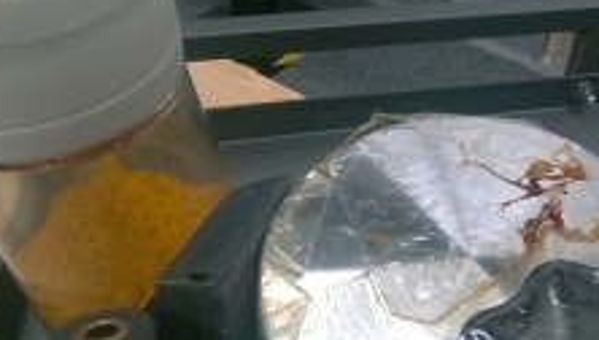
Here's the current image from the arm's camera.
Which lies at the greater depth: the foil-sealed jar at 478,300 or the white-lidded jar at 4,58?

the white-lidded jar

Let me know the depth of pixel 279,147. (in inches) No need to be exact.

11 in

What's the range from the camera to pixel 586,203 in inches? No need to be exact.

3 in

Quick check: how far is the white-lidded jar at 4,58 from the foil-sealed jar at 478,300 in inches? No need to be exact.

3 in

